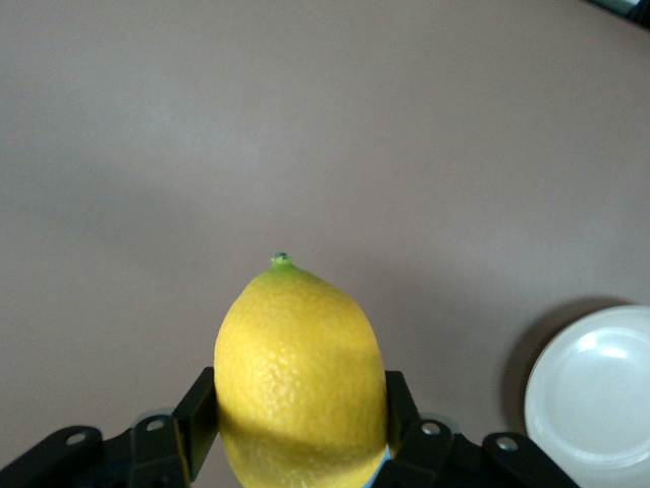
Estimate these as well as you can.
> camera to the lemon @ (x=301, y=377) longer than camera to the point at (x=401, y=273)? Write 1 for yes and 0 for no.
0
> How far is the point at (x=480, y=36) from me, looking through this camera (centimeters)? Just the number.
38.1
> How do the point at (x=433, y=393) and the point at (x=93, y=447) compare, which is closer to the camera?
point at (x=93, y=447)
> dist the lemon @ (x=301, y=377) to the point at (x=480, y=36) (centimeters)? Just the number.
39.1
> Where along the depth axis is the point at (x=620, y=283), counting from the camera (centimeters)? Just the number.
40.0
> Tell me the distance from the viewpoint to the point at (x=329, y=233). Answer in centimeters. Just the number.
40.0
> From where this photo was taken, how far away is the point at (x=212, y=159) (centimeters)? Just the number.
39.4
